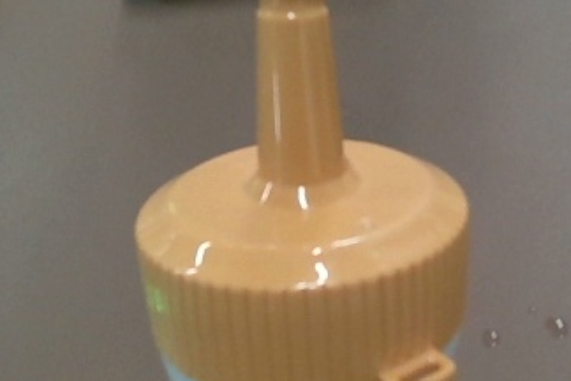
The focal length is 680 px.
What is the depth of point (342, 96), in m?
0.434
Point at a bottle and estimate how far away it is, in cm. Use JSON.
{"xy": [304, 258], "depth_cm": 8.3}
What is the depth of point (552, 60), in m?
0.407
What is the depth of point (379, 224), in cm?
8.9
